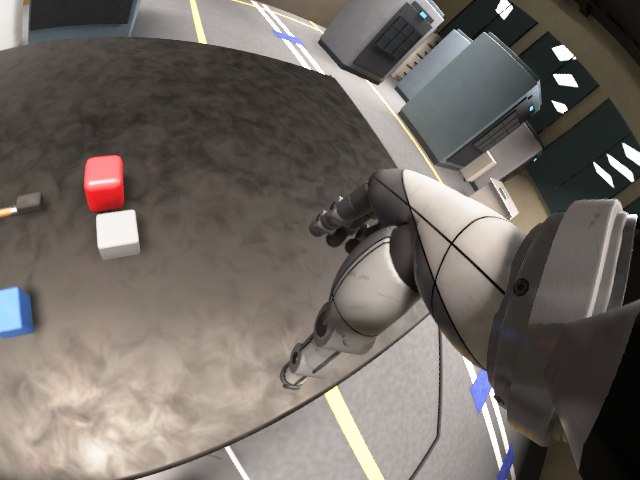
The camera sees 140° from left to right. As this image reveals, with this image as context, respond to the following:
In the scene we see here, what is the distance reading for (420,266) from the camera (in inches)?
2.90

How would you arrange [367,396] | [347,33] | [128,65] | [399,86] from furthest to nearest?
[399,86]
[347,33]
[367,396]
[128,65]

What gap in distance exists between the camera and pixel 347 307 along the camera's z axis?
96 mm

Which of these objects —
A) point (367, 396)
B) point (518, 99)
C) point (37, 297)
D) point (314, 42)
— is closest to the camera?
point (37, 297)

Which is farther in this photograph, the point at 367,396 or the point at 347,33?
the point at 347,33

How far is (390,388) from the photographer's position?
1.57 metres

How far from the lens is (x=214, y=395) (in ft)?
1.17

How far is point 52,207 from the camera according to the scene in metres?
0.30

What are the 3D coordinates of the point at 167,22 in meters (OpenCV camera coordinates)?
(-1.970, -2.810, 2.119)

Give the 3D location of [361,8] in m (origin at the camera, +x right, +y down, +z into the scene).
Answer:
(0.771, -4.298, 3.457)

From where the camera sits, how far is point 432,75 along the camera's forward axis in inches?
192.14

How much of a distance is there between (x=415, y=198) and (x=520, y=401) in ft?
0.24

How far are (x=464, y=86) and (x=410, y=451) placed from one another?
16.353 ft

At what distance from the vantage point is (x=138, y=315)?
13.60 inches

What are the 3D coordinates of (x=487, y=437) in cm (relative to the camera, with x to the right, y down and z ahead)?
(186.4, 219.8, 188.2)

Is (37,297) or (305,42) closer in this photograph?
(37,297)

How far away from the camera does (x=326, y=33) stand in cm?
418.8

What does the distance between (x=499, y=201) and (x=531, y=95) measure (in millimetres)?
1982

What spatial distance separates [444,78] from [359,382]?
479.5 centimetres

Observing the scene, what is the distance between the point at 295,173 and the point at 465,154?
15.286 feet

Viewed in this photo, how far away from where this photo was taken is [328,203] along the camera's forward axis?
736 mm

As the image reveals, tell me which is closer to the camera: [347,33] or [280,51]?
[280,51]

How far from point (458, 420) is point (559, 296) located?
2.71m
